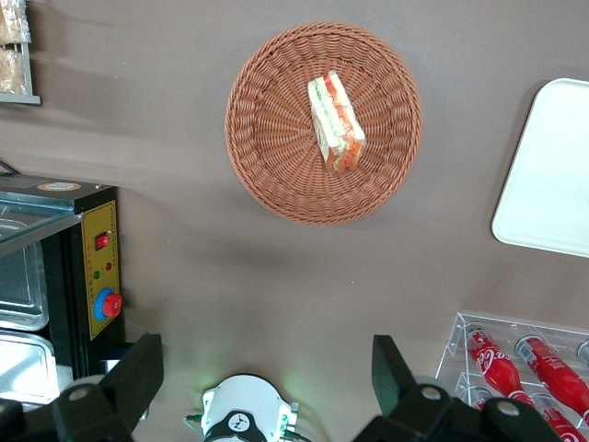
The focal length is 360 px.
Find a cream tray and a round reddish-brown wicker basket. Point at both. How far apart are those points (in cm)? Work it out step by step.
Cream tray: pixel (550, 175), depth ~ 57.6 cm
Round reddish-brown wicker basket: pixel (267, 120), depth ~ 57.5 cm
Gap across the image ~ 46.9 cm
Depth gap = 57.6 - 57.5 = 0.1 cm
Straight-line distance = sqrt(gap across the image**2 + depth gap**2) = sqrt(46.9**2 + 0.1**2) = 46.9 cm
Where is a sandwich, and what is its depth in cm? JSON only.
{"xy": [335, 123], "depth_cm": 47.2}
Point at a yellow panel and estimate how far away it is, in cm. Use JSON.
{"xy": [97, 276], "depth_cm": 60.4}
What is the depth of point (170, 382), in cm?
76.6
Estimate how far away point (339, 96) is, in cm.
50.1
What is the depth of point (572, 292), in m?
0.636
